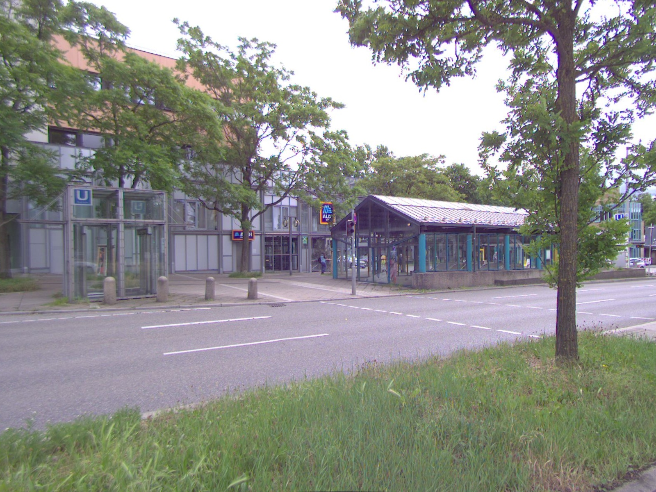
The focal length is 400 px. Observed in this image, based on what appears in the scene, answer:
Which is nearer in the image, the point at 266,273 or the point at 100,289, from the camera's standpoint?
the point at 100,289

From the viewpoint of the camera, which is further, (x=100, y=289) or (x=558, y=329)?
(x=100, y=289)

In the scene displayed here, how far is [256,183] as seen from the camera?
25.9 m

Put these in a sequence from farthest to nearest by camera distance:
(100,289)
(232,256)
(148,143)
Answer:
1. (232,256)
2. (148,143)
3. (100,289)

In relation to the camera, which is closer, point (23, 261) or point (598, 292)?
point (598, 292)

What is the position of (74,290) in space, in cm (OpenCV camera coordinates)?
(-803, 138, 1317)

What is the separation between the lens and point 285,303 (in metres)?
12.7

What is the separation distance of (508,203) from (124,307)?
11002 mm

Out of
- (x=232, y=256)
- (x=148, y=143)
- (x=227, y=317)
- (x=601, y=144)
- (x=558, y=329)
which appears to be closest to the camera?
(x=601, y=144)

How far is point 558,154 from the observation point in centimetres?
414

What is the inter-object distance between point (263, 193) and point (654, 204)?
264 feet

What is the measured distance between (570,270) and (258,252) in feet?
93.0

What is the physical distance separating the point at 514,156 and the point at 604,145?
3.03 feet

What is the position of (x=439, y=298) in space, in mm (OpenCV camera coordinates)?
(3819, 1730, 13675)

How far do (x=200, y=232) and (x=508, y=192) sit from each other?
26.8m

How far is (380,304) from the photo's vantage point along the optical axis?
12011mm

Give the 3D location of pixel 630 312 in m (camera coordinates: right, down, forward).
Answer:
(7.54, 1.59, 9.74)

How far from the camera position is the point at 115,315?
10475mm

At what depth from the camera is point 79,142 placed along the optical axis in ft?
101

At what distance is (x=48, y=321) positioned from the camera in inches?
385

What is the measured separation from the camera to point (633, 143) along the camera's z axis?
434cm

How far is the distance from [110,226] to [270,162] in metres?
10.6

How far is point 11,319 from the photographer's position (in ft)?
32.7
